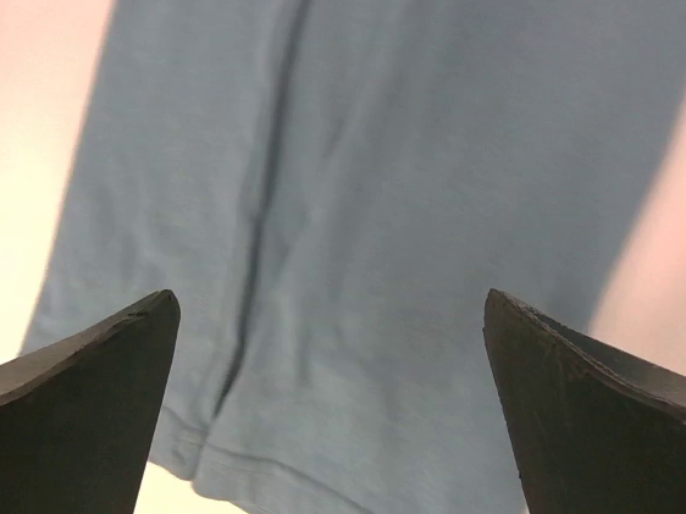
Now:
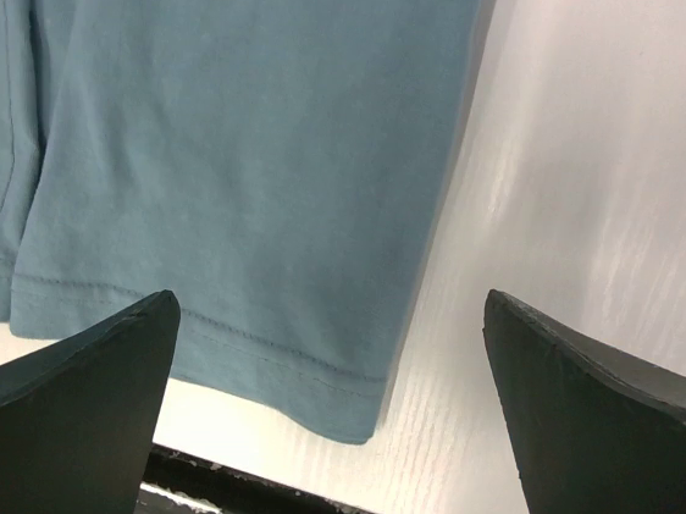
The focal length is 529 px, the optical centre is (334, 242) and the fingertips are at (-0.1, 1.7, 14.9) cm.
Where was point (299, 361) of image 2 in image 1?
out of view
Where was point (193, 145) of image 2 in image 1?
[363, 364]
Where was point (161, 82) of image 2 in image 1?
[344, 313]
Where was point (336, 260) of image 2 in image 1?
[467, 473]
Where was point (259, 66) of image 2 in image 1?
[422, 314]
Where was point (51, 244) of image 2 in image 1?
[240, 425]
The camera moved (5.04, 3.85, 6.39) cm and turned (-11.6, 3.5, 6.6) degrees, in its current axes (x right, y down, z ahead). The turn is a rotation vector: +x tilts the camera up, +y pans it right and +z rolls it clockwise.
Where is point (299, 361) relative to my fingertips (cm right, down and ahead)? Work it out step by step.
In image 1: out of view, so can't triangulate
Depth ~ 18.8 cm
Right of the camera = (x - centre x) * depth / focal length = (299 - 334) * 18.8 / 529 = -1.2 cm
Down from the camera = (y - centre y) * depth / focal length = (361 - 242) * 18.8 / 529 = 4.2 cm
Offset = (right, down, depth) - fingertips = (-1.2, 4.2, 18.8) - (-0.1, 1.7, 14.9) = (-1.1, 2.5, 3.9) cm
If I closed now, would that point be between the fingertips? no
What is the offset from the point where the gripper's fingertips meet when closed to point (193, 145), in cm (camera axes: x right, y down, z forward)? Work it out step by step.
In image 1: (363, 364)
Lens distortion: small
Corrected for the turn = (363, 364) rotated by (11.6, -3.5, -6.6) degrees = (338, 253)
Shift in x = 338 - 193 = 145 px
Pixels from centre = 338 - 334 = 4 px
Depth = (focal length * move right - pixels from centre * move ahead) / shift = (529 * 5.04 - 4 * 6.39) / 145 = (2666.16 - 25.56) / 145 = 2640.6 / 145 = 18.2 cm
Right of the camera = (x - centre x) * depth / focal length = (193 - 334) * 18.2 / 529 = -4.9 cm
Down from the camera = (y - centre y) * depth / focal length = (145 - 242) * 18.2 / 529 = -3.3 cm
Offset = (right, down, depth) - fingertips = (-4.9, -3.3, 18.2) - (-0.1, 1.7, 14.9) = (-4.8, -5.0, 3.3) cm
If I closed now, would that point be between the fingertips? no
